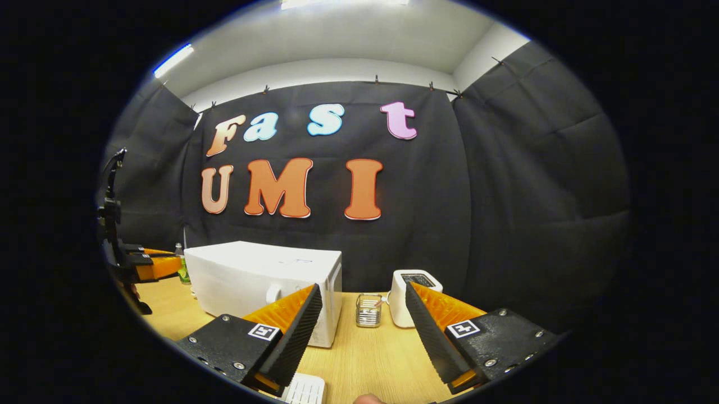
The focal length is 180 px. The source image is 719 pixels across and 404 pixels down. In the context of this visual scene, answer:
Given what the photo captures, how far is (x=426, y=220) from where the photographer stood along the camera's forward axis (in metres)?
0.77

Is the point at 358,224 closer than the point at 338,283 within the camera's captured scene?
No

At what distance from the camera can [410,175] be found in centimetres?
79.0

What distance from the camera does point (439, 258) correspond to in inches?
29.36

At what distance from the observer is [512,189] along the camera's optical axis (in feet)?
1.76

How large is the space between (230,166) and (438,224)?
1.12 metres

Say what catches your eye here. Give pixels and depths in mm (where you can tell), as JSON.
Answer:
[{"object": "microwave", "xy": [264, 275], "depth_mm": 296}, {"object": "white toaster", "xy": [400, 302], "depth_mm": 418}, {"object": "white ribbed tray", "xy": [306, 388]}, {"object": "small glass container", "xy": [368, 310]}]

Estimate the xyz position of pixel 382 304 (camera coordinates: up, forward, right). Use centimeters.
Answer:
(-41.8, 57.5, 8.3)

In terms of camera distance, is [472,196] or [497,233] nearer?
[497,233]

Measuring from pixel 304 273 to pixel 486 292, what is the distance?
760 millimetres

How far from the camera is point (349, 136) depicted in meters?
0.80

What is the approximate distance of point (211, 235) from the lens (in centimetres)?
71.7

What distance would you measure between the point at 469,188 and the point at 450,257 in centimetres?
40.0

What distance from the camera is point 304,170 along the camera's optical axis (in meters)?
0.77

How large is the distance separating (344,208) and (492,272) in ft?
2.43

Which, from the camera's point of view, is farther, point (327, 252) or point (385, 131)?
point (385, 131)

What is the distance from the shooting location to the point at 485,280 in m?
0.58

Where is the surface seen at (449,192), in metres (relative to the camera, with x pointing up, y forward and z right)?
(0.079, 0.779, 0.424)
